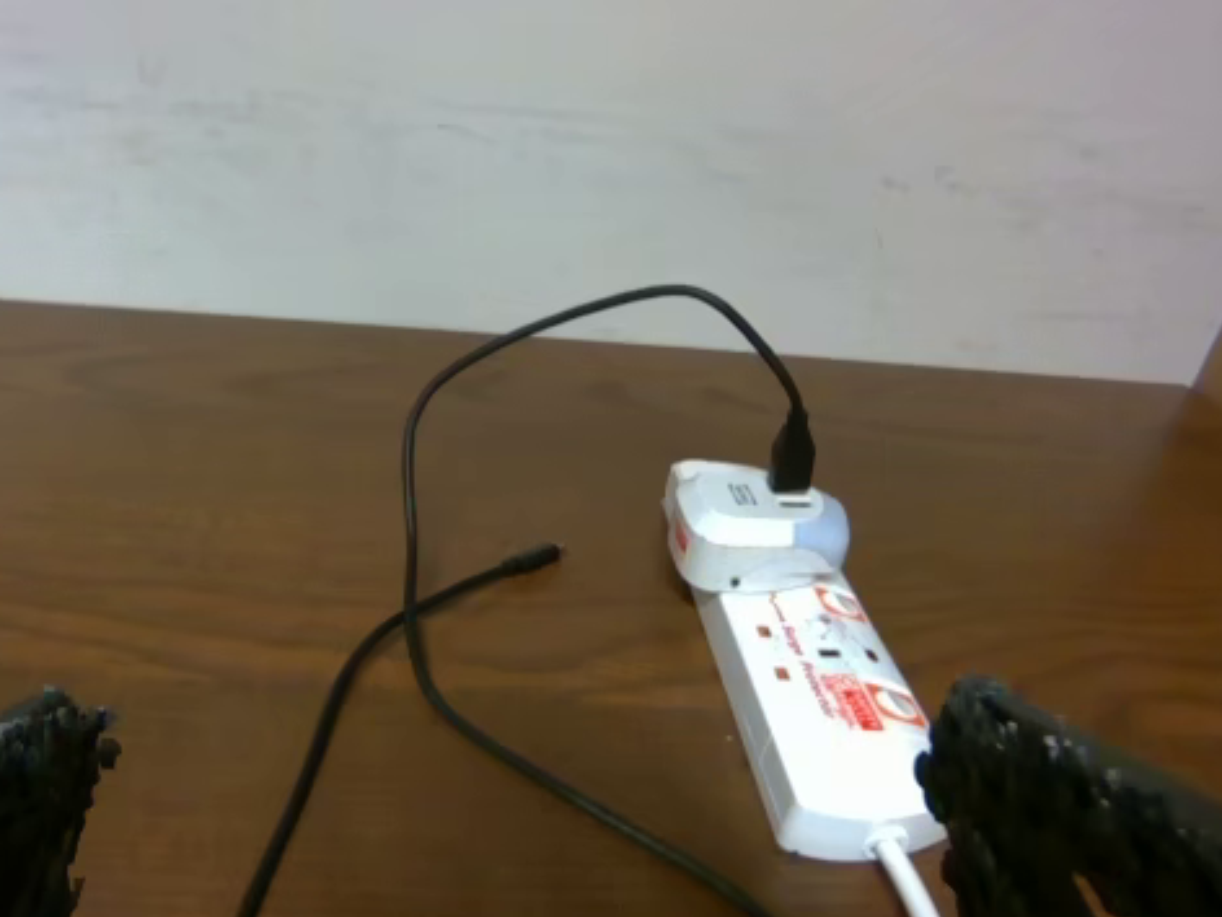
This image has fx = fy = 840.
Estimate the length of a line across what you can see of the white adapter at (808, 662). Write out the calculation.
Real size ≈ 16.4 cm
Endpoints: (736, 467), (880, 858)
Size in pixels = √((880 − 736)² + (858 − 467)²) = 417 px
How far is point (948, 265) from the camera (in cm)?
59.5
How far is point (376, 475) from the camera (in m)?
0.452
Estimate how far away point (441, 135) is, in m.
0.551
